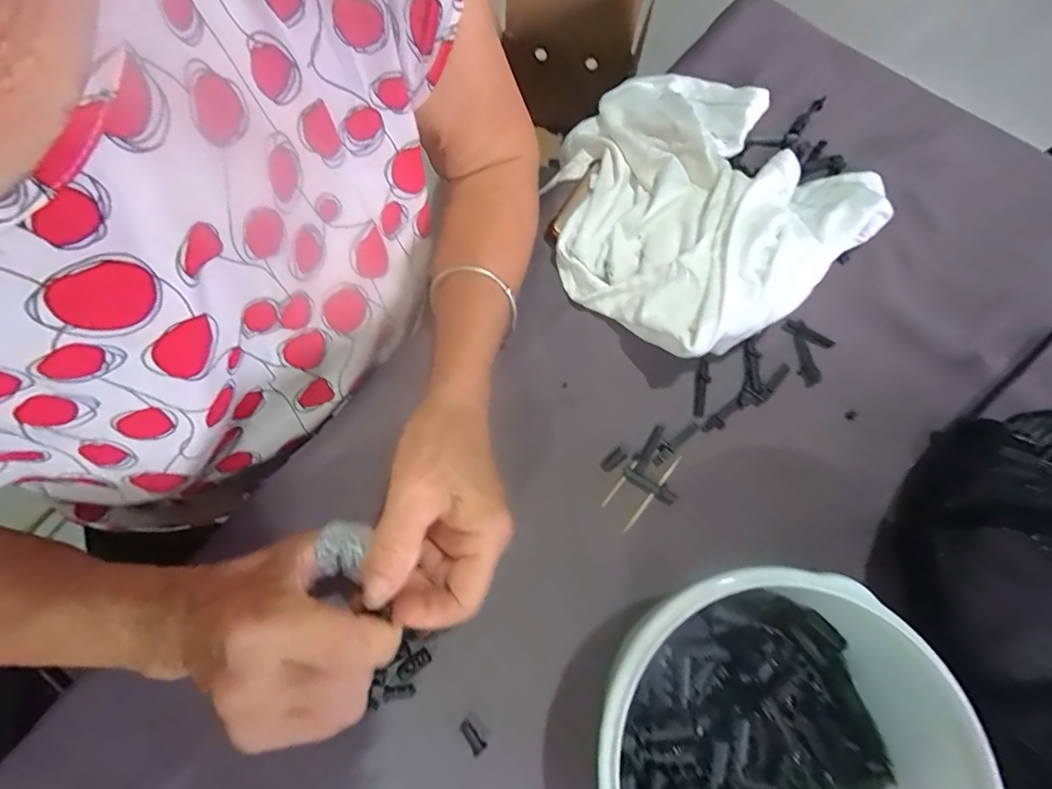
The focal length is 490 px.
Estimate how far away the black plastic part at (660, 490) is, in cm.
31.0
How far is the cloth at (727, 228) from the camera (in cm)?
34.6
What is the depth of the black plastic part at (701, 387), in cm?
32.8
